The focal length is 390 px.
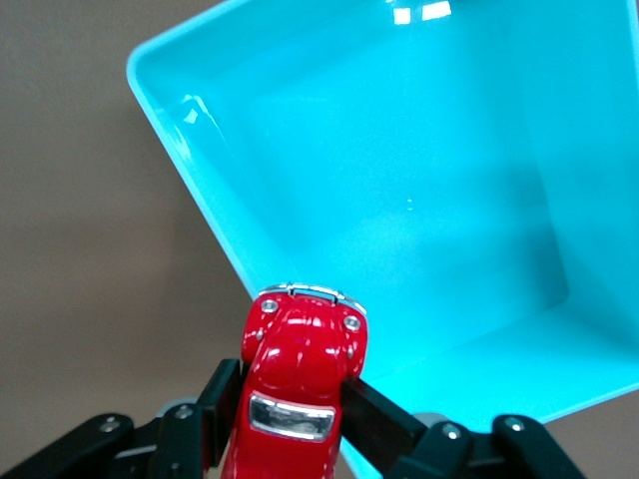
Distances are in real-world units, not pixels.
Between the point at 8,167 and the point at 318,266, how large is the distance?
0.818ft

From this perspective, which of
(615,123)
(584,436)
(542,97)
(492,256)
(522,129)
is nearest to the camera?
(615,123)

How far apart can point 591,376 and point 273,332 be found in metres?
0.270

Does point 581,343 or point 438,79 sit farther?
point 581,343

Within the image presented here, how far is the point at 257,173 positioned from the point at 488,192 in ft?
0.627

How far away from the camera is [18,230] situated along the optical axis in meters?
0.305

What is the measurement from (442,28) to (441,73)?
0.099 ft

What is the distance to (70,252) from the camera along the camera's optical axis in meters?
0.314

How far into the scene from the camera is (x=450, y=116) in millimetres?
299

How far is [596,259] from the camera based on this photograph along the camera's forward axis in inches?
11.88

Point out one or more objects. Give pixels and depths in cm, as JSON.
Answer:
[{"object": "blue box", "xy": [430, 190], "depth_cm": 31.7}, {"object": "red beetle toy", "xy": [302, 358], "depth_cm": 13.3}]

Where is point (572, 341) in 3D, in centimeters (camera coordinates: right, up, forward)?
(20.9, -8.4, 31.9)

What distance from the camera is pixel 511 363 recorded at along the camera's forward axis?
0.324 metres

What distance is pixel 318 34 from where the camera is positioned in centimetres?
27.1

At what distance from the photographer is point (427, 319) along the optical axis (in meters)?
0.356

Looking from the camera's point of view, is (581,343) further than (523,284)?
No

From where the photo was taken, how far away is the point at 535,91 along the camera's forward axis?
282mm

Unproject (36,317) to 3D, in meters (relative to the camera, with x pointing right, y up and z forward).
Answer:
(-0.247, -0.066, 0.330)
